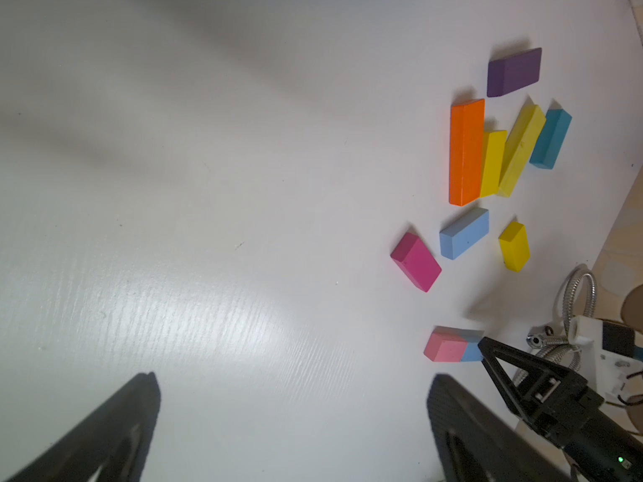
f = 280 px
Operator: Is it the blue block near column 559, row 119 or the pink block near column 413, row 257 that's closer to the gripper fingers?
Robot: The pink block
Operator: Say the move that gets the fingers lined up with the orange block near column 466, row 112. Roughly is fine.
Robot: 0.15 meters right, 0.06 meters up
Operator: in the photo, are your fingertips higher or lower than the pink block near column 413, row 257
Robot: Lower
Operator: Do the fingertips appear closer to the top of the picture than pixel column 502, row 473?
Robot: Yes
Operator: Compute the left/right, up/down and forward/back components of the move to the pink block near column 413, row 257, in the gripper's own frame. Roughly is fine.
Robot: 0.11 meters right, 0.05 meters down, 0.16 meters forward
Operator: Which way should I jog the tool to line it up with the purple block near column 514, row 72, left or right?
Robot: Right
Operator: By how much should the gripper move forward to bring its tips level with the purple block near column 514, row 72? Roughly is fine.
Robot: 0.23 meters
